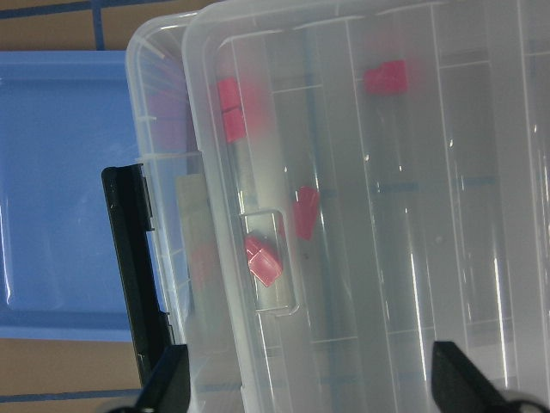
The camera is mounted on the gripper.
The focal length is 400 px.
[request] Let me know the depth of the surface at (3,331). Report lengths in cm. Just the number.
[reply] 49.2
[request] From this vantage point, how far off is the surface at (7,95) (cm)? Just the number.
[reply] 46.5
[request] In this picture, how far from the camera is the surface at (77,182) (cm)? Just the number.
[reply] 47.7
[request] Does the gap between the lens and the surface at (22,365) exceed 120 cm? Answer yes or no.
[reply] No
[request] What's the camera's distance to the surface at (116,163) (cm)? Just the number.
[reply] 47.3
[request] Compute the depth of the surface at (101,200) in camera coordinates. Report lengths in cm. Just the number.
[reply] 47.9
